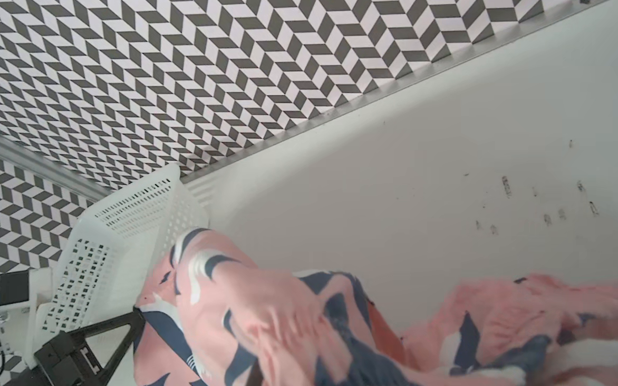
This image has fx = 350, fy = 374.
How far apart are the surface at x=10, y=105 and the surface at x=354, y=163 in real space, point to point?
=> 58.9 centimetres.
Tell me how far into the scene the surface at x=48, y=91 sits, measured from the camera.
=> 50.0 centimetres.
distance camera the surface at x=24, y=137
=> 60.9 centimetres.
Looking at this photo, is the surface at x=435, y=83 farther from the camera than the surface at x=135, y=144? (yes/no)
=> No.
